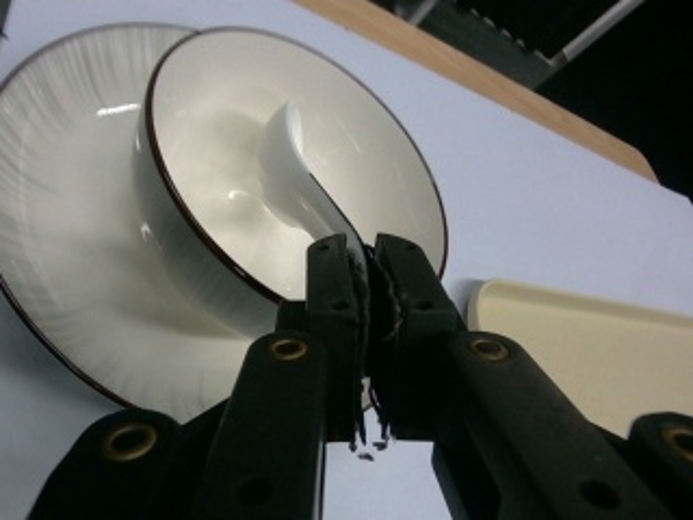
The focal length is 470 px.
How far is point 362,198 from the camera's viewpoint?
0.20 meters

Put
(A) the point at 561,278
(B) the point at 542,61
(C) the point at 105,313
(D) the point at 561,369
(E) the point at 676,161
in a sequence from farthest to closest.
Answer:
(B) the point at 542,61 → (E) the point at 676,161 → (A) the point at 561,278 → (D) the point at 561,369 → (C) the point at 105,313

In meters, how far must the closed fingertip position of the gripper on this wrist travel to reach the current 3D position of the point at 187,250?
0.04

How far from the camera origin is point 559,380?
29.6 cm

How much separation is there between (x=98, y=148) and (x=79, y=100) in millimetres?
19

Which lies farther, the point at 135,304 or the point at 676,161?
the point at 676,161

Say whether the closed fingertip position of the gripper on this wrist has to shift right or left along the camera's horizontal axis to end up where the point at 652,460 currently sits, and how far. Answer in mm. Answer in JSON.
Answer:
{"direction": "right", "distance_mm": 33}

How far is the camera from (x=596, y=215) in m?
0.46

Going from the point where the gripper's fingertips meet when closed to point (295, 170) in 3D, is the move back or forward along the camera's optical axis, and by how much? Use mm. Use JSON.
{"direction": "forward", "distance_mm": 35}

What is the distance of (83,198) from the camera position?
16.6cm

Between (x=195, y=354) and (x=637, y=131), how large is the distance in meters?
1.38

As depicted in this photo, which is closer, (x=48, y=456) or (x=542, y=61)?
(x=48, y=456)

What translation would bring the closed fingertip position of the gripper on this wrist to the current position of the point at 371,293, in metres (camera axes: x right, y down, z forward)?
(0.002, 0.000, -0.016)

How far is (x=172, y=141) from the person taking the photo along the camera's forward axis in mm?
153

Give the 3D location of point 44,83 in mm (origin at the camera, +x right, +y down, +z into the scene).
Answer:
(-107, -63, 158)

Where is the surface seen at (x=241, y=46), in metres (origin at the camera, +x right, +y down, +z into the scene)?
(-0.037, -0.074, 0.160)

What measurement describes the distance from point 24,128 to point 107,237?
0.146ft

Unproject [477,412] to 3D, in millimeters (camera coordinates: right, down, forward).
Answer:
(17, 20, 62)

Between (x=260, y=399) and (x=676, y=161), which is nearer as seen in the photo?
(x=260, y=399)

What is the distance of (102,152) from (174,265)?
8.2 cm

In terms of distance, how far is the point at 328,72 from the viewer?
0.592ft

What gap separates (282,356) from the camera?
0.07m

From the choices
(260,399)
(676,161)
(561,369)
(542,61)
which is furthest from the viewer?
(542,61)

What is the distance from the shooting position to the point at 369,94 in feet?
0.61

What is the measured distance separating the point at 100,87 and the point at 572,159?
452 millimetres

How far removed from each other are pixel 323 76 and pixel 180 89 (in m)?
0.06

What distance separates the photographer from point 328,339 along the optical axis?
79 millimetres
